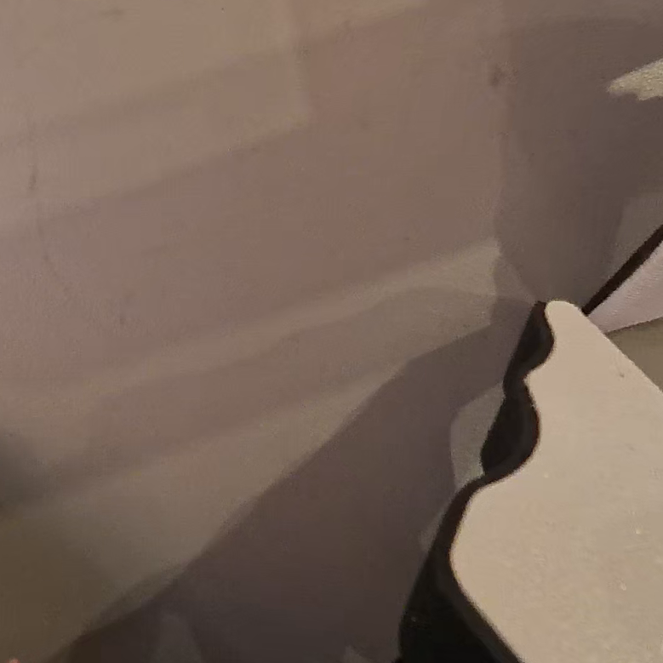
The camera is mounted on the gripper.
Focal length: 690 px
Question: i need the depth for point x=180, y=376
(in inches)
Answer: ~5.1 in

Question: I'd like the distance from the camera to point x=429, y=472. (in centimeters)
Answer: ~14.1 cm

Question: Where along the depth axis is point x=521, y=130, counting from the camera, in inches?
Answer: ~5.9 in

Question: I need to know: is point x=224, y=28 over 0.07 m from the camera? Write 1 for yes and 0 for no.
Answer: 1

